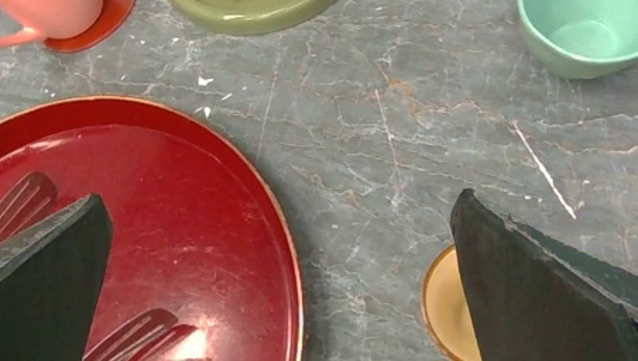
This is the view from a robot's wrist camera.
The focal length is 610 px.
Operator: How far back from the lens is the point at (394, 286), in centimeters? Just the number.
Robot: 35.7
Operator: How much distance lies between the point at (277, 309) and the small orange cup at (445, 309), point to point, in centimeters? Just the number.
Robot: 10.4
Operator: Please tell me the depth of the point at (40, 45) as seen from the camera. [centimeters] Just the number.
Robot: 46.1
Operator: what is distance of the small orange cup at (445, 309) to the camera
[centimeters] Just the number.
Robot: 29.7
Operator: The point at (13, 168) — depth, in centimeters? Just the number.
Robot: 41.8
Operator: Checking: how far is the point at (575, 153) from my camera right now, in centimeters? Just the number.
Robot: 37.2
Operator: How far is the point at (13, 168) from the point at (575, 153), in centimeters? Just the number.
Robot: 37.1
